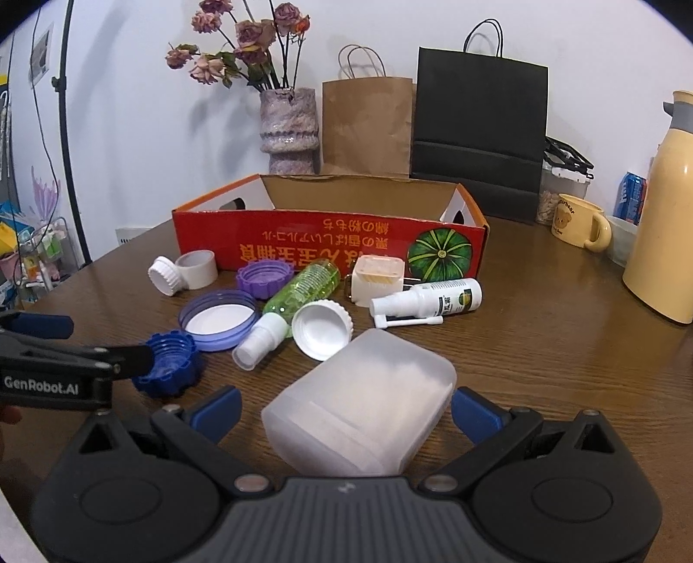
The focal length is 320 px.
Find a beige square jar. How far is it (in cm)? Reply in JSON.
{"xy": [377, 277], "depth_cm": 26.5}
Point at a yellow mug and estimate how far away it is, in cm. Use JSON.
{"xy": [580, 224], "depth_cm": 44.4}
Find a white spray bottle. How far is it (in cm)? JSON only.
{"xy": [433, 298], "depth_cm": 25.4}
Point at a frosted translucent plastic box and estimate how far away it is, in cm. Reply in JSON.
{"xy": [359, 411], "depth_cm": 13.6}
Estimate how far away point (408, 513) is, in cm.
4.7
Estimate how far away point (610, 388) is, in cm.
18.9
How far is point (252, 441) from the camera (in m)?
0.166
